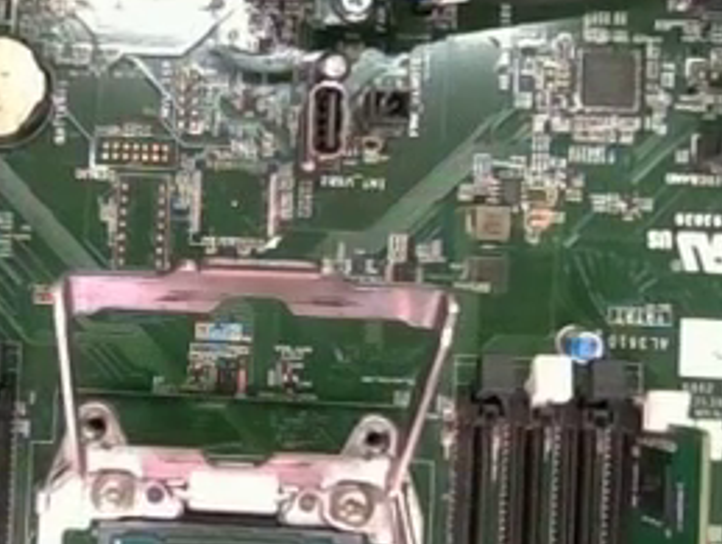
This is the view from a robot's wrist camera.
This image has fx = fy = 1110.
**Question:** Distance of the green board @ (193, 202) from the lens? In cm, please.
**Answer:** 22.0cm

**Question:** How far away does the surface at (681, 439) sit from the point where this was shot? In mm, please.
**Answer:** 206mm

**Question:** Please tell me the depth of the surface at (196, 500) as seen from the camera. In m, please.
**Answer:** 0.211m

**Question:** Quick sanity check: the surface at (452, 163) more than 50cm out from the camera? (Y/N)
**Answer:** N

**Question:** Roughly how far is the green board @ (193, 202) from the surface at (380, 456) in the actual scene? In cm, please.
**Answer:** 6.2cm

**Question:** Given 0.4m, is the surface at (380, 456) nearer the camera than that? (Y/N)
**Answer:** Y

